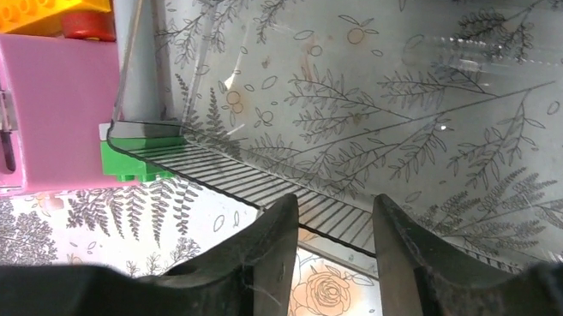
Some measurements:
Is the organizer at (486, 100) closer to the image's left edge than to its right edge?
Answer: no
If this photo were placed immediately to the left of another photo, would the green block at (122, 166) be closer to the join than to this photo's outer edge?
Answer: no
